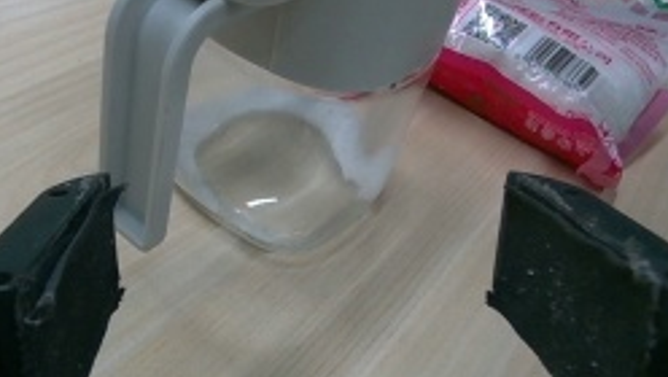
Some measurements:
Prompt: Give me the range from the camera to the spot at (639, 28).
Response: 324 millimeters

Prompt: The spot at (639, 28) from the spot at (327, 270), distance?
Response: 235 millimeters

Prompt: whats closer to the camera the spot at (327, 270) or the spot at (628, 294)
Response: the spot at (628, 294)

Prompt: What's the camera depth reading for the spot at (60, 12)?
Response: 269 millimeters

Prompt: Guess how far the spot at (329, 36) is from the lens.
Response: 136 millimeters

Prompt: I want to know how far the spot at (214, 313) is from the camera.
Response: 172 millimeters

